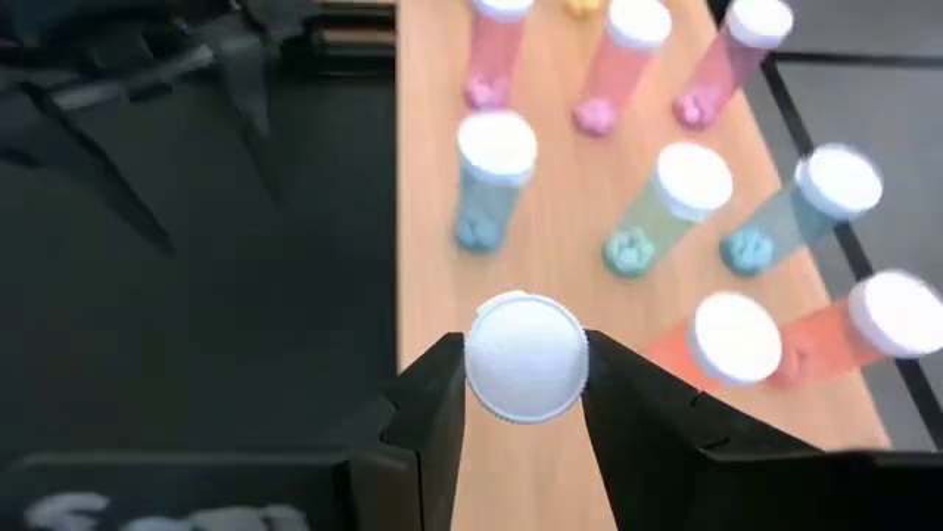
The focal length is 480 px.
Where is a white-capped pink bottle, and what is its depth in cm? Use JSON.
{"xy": [525, 359], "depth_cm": 10.3}
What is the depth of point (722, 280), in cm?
22.4
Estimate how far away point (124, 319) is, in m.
0.33
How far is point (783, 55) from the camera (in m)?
1.87
